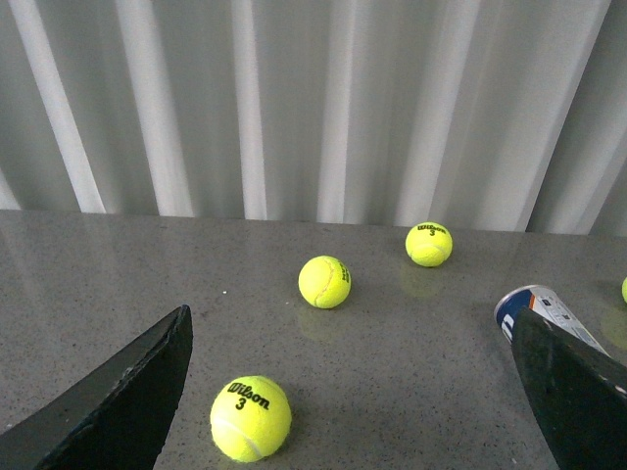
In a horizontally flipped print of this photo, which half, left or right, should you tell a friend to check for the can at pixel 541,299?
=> Left.
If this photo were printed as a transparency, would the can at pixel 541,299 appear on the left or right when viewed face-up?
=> Right.
